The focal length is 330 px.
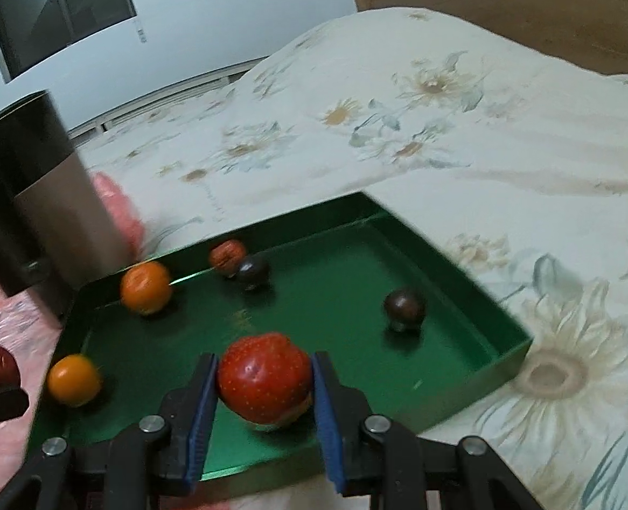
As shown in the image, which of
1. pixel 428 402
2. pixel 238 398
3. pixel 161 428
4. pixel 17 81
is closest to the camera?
pixel 161 428

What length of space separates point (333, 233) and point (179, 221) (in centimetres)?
19.1

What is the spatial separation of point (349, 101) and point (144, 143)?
587 millimetres

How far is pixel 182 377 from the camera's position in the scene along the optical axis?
199 millimetres

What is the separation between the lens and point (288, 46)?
1.003 m

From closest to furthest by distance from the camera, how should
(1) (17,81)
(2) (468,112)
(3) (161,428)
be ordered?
(3) (161,428) < (2) (468,112) < (1) (17,81)

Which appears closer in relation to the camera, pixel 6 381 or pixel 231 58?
pixel 6 381

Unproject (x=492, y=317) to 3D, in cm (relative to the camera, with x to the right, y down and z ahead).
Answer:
(10.9, 3.5, 17.8)

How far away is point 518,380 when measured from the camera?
158mm

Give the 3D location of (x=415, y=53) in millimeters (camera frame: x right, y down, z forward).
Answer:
(225, -415, 573)

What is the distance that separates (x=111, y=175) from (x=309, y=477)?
73.6cm

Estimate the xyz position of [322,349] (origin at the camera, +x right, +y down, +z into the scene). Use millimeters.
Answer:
(6, 60, 206)

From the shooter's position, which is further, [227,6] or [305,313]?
[227,6]

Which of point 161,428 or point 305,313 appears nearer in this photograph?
point 161,428

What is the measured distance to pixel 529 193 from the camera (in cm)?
29.2

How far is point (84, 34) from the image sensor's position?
1.266 metres

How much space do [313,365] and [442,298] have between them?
15.2 cm

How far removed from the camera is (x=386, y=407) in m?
0.166

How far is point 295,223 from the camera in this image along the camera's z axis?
31.1 cm

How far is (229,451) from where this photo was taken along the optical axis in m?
0.153

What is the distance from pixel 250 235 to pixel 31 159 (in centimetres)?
21.8

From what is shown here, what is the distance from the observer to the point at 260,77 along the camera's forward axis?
37.34 inches

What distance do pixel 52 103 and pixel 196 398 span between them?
0.320m
